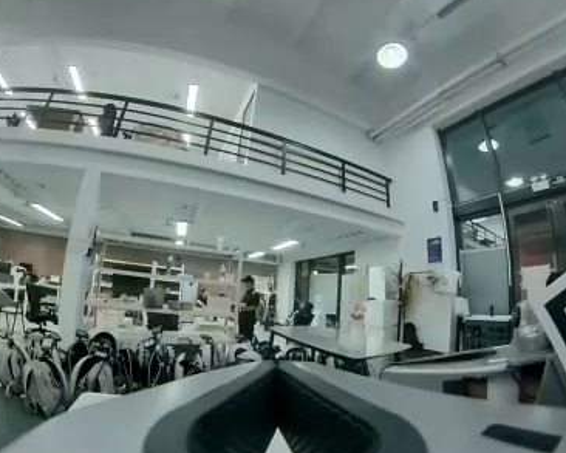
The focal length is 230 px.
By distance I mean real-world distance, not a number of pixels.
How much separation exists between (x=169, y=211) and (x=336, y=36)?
14.693 ft

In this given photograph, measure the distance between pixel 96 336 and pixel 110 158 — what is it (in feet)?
6.94

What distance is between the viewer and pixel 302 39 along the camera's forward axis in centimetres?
386.5

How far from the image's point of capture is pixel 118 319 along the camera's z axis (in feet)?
8.80

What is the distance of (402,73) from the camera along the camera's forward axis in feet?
13.71

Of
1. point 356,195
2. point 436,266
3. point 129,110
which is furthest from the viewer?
point 356,195

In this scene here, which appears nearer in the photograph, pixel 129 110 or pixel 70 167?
pixel 70 167

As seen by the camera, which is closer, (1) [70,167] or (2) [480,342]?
(1) [70,167]

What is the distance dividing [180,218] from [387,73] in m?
5.17

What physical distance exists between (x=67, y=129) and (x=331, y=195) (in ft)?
13.69

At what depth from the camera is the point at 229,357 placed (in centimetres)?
237.5

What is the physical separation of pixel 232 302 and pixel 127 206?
2662mm

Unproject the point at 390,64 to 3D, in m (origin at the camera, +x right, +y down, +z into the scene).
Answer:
(1.824, -2.783, 3.426)

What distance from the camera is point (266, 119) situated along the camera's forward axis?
4025mm

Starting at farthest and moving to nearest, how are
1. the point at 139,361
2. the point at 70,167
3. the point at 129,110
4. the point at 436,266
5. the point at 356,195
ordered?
the point at 356,195 > the point at 436,266 > the point at 129,110 > the point at 70,167 > the point at 139,361

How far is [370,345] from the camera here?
149.4 cm

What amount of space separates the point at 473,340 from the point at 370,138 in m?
4.55

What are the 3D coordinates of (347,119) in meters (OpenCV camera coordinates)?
(1.385, -2.317, 4.814)

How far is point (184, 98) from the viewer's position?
513.0 centimetres

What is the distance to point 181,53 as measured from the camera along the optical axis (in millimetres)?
3321

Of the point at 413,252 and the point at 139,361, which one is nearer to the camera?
the point at 139,361

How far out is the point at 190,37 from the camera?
3351 mm

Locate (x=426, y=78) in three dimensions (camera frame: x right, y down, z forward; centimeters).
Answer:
(282.7, -298.7, 390.3)
